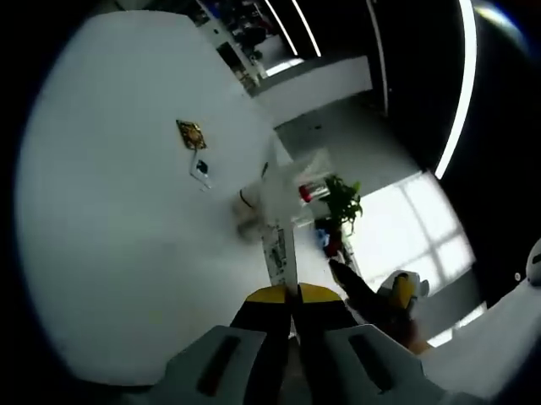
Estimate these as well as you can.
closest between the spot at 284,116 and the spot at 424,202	The spot at 424,202.
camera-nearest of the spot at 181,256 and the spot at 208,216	The spot at 181,256.
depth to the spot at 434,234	1.82 m.
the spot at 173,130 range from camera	0.22 m.
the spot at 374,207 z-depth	2.30 m.
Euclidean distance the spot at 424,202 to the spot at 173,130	2.81 m.
